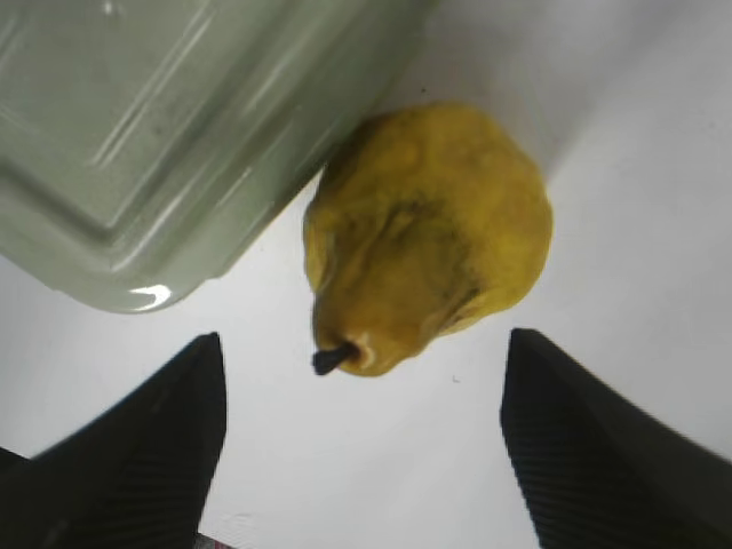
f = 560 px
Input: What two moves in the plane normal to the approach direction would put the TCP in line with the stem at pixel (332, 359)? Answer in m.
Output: 0.007 m to the left and 0.000 m up.
